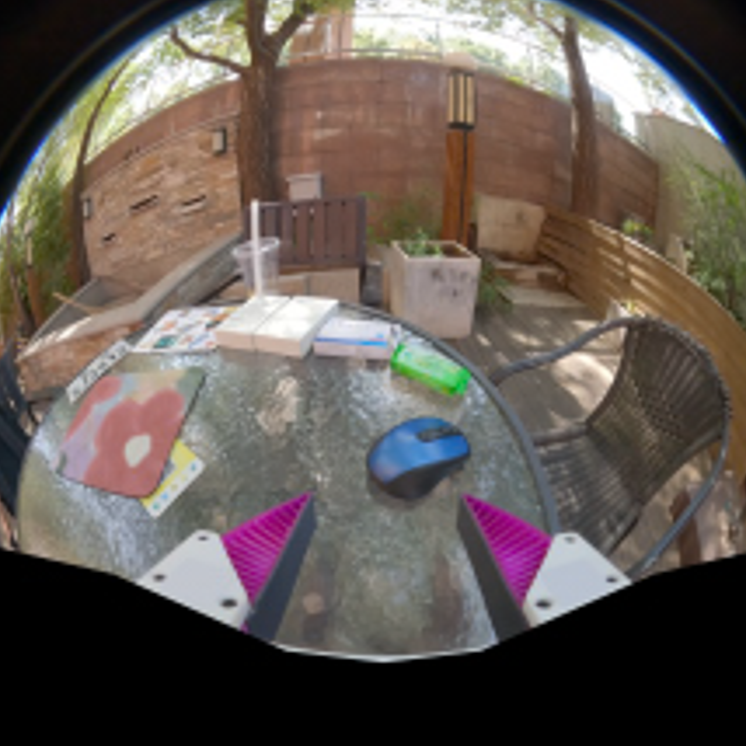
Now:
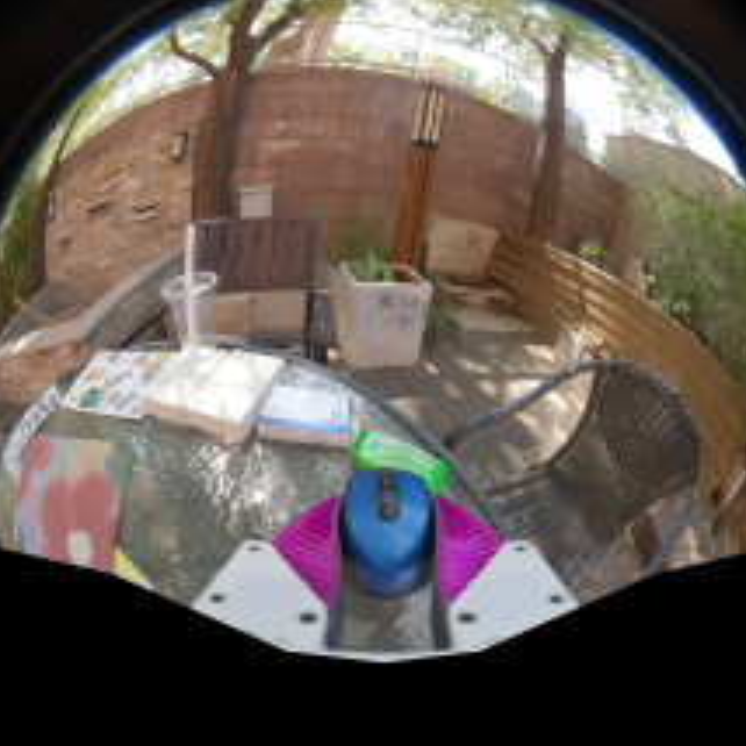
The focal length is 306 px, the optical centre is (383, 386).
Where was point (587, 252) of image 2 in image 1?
[630, 228]
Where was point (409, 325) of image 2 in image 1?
[460, 298]
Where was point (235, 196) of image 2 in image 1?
[283, 184]
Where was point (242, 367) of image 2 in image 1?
[303, 307]
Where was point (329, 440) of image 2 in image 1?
[373, 354]
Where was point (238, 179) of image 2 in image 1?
[284, 168]
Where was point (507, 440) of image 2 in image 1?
[555, 409]
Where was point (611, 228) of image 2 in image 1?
[652, 205]
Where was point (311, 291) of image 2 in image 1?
[364, 264]
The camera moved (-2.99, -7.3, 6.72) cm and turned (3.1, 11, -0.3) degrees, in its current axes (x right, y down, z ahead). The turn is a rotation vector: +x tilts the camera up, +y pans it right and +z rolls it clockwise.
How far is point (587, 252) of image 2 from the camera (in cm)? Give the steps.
Match in image 1: (630, 228)
Lens distortion: too large to triangulate
Depth by eye ≈ 244.0 cm
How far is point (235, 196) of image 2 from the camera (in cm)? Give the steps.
Match in image 1: (283, 184)
Lens distortion: too large to triangulate
Depth by eye ≈ 231.4 cm
